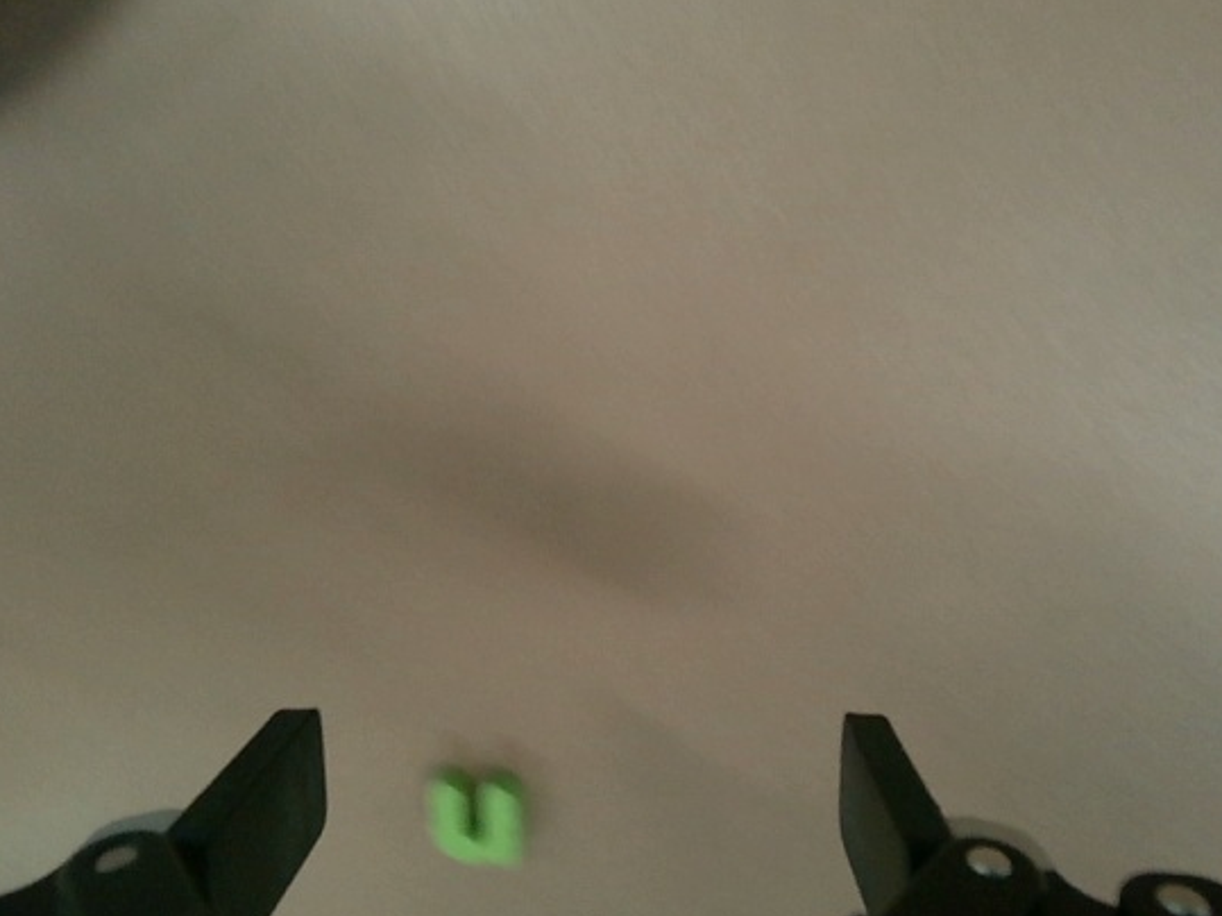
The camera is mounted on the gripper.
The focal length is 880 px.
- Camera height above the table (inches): 8.3
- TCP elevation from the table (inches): 2.6
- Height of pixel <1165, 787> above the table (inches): 0.0
